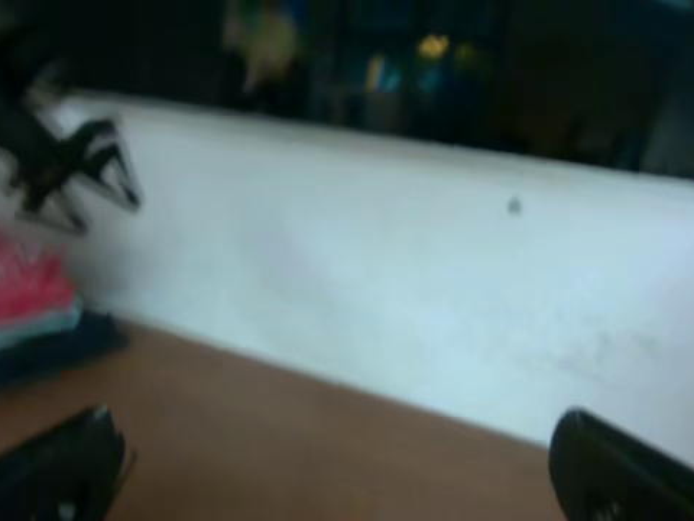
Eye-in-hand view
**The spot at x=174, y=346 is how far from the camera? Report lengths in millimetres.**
805 mm or so.

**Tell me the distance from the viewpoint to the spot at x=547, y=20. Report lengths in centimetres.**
Looks like 55.8 cm.

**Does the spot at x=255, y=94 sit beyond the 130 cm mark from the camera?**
Nope

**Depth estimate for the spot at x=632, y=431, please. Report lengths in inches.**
Roughly 25.4 in from the viewpoint.

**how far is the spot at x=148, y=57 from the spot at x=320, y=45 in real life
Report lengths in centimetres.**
Around 29.7 cm, point to point.

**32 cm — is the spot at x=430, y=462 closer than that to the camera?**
Nope

